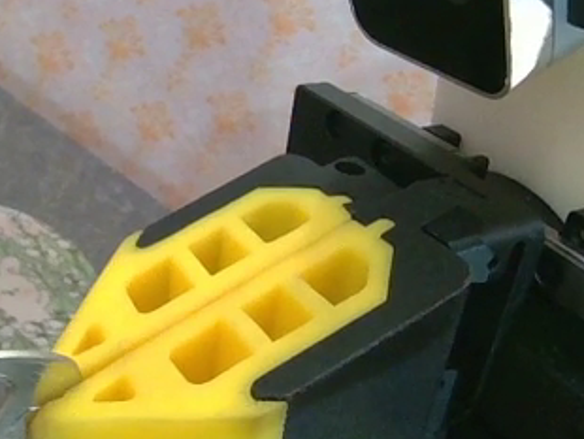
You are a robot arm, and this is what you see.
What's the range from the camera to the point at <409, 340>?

112 millimeters

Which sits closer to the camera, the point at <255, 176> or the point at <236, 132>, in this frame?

The point at <255, 176>

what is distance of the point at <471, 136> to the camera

158 millimeters

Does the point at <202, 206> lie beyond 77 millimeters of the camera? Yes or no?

Yes

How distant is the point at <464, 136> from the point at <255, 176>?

48 millimeters

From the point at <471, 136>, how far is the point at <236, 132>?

646 millimeters

